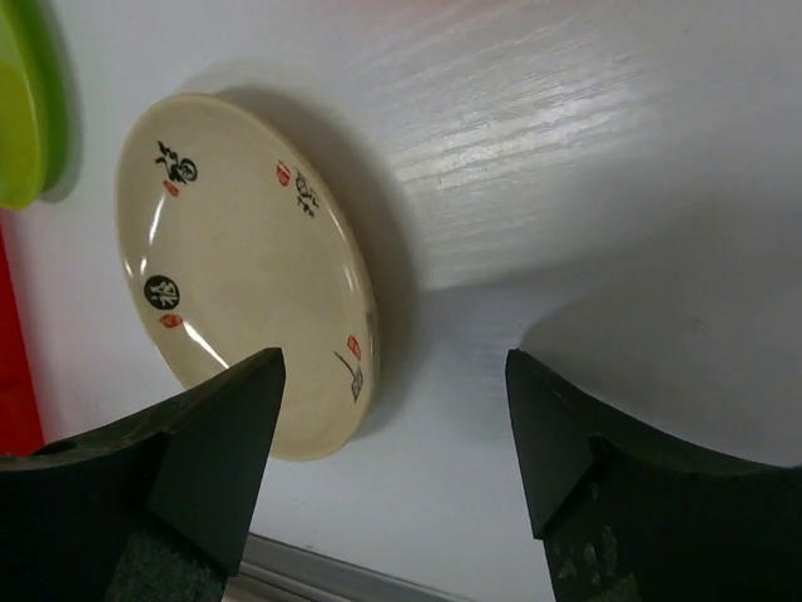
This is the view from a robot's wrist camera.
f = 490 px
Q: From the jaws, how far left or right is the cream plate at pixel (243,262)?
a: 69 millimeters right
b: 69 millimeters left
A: b
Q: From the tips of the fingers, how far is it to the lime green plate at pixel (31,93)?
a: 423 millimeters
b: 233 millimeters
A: b
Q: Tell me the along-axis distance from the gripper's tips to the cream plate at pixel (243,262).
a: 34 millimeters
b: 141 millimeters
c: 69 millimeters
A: c
